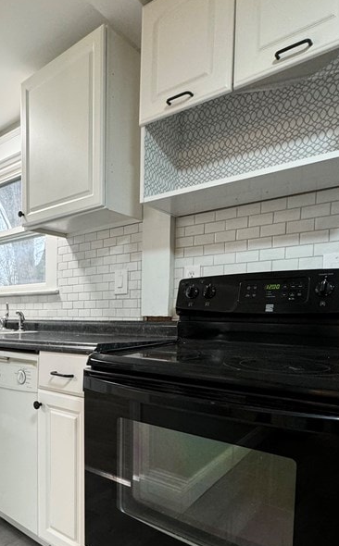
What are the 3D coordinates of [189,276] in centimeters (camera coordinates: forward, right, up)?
(178, 9, -3)

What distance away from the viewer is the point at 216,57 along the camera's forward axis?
57.7 inches

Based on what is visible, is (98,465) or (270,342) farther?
(270,342)

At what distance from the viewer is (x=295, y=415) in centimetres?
67

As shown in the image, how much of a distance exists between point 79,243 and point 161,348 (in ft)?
4.16

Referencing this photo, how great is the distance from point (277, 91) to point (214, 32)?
33 cm

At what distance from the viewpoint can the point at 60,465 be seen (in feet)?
4.07

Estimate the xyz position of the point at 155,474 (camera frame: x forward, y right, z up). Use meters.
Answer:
(0.92, -0.04, -0.54)

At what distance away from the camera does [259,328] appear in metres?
1.36

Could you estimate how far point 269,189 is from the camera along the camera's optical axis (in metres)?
1.53

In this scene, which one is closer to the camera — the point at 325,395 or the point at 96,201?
the point at 325,395

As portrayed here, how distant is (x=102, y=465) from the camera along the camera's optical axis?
3.34 feet

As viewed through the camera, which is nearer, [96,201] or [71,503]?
[71,503]

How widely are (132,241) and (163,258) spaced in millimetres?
300

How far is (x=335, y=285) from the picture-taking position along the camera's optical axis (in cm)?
125

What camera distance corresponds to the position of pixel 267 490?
2.37 ft

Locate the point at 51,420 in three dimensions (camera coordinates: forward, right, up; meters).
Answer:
(1.30, -0.44, -0.55)

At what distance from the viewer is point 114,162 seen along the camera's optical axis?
1.83m

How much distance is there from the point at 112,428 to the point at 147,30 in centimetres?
156

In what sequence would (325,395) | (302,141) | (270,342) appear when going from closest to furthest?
(325,395) → (270,342) → (302,141)

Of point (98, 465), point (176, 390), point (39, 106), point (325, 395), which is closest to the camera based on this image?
point (325, 395)

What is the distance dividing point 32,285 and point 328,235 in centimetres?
196

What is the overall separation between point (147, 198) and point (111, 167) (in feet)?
0.92
